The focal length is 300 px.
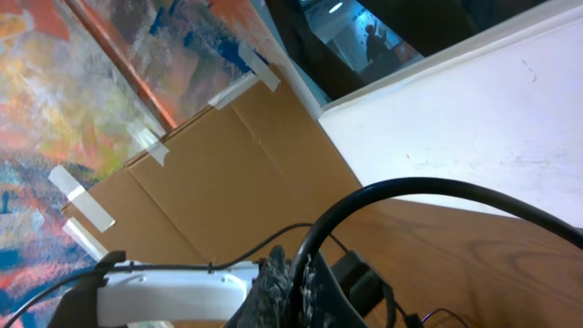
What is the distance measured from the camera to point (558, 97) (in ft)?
1.369

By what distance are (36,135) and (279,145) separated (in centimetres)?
72.6

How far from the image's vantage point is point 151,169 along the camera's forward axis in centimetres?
93.2

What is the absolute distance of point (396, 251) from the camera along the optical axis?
0.752 meters

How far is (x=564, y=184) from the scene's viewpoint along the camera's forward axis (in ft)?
1.598

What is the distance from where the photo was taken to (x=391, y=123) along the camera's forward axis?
769 mm

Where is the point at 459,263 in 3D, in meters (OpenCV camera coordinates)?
(0.349, 0.207, 0.600)

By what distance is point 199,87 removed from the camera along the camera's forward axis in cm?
98.5

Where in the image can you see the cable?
[437,186]

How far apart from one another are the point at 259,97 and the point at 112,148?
495mm

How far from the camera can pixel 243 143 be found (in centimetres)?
101.3

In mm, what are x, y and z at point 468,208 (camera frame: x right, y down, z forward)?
(438, 111, 716)

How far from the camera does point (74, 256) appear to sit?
0.871 meters

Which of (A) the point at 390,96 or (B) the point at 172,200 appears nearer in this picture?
(A) the point at 390,96

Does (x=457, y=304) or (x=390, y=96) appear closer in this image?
(x=457, y=304)

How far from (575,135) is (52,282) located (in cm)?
125.1

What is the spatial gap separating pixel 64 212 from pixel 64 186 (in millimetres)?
78

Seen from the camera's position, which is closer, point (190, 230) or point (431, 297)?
point (431, 297)
